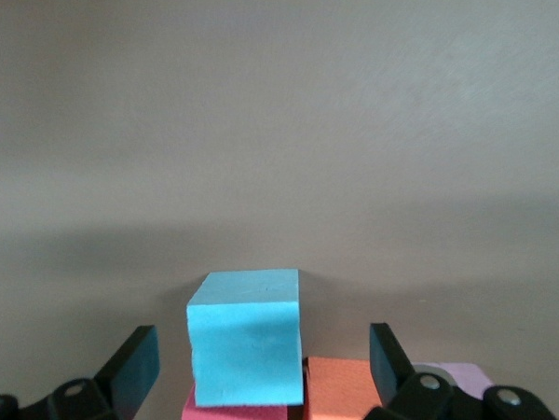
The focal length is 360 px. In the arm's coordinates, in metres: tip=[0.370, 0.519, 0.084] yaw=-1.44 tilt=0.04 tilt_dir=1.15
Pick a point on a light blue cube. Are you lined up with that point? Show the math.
Light blue cube: at (242, 312)
Where the gripper would land: (269, 309)
Offset right in the picture ≈ -0.014 m
Offset up in the picture ≈ -0.001 m
Picture right, in the arm's axes = (cos(yaw), sin(yaw)) = (cos(-1.44), sin(-1.44)) = (0.130, -0.991)
Picture up, in the arm's axes = (-sin(yaw), cos(yaw)) = (0.991, 0.130)
Move = offset right · picture right + offset up · picture up = -0.014 · (0.130, -0.991) + (-0.001) · (0.991, 0.130) = (-0.003, 0.014) m
New position = tip + move = (0.370, 0.519) + (-0.003, 0.014) = (0.367, 0.533) m
Length of the move = √((-0.003)² + 0.014²) = 0.014 m
Lined up (within 0.02 m)? 0.014 < 0.02, so yes
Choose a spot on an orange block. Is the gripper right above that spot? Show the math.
Orange block: at (341, 389)
Where the gripper would land: (269, 309)
Offset right in the picture ≈ 0.041 m
Offset up in the picture ≈ -0.069 m
Picture right, in the arm's axes = (cos(yaw), sin(yaw)) = (cos(-1.44), sin(-1.44)) = (0.130, -0.991)
Picture up, in the arm's axes = (-sin(yaw), cos(yaw)) = (0.991, 0.130)
Move = offset right · picture right + offset up · picture up = 0.041 · (0.130, -0.991) + (-0.069) · (0.991, 0.130) = (-0.063, -0.050) m
New position = tip + move = (0.370, 0.519) + (-0.063, -0.050) = (0.307, 0.469) m
Length of the move = √((-0.063)² + (-0.050)²) = 0.080 m
Lined up (within 0.02 m)? 0.080 ≥ 0.02, so no
